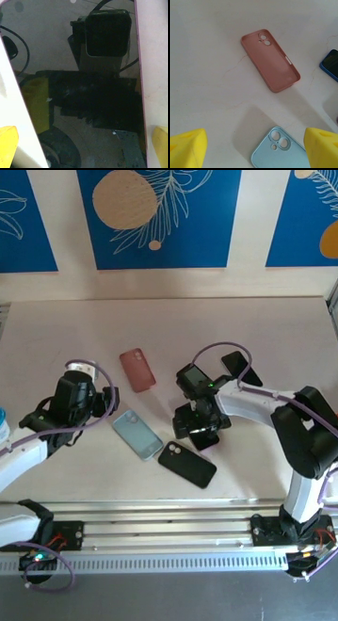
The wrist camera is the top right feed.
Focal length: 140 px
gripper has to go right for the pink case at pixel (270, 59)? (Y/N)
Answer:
Y
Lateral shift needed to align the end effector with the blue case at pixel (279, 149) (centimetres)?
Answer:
It comes to 4.2 centimetres to the right.
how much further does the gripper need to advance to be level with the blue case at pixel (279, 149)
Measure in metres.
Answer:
I'd say 0.090 metres.
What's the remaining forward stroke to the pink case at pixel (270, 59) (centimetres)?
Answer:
Estimated 22.9 centimetres.
